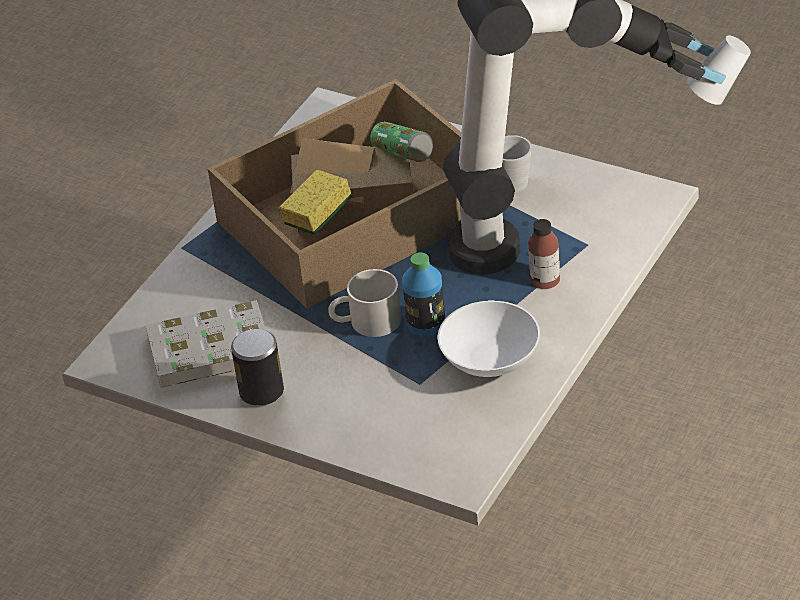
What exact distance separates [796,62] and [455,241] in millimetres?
2089

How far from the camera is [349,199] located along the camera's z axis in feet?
13.623

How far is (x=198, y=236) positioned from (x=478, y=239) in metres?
0.517

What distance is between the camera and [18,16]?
6.361 meters

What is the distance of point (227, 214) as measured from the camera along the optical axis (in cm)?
418.5

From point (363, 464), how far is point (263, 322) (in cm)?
36.2

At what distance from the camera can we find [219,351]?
3.953m

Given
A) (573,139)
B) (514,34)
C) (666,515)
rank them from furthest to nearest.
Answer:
(573,139), (666,515), (514,34)

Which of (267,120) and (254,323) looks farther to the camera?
(267,120)

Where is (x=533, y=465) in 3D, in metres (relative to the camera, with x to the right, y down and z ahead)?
(0.278, 0.345, 4.969)

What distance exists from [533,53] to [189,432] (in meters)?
1.515

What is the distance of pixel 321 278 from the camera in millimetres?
4037

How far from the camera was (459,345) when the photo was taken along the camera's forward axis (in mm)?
3936

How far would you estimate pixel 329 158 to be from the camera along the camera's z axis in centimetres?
418.7

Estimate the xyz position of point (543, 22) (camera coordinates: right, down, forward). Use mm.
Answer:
(231, -446, 3829)

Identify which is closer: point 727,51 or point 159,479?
point 727,51

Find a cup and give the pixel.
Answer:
(517, 160)

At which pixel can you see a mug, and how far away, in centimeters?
[371,303], 393.7 centimeters

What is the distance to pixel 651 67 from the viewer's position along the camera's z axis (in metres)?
5.958
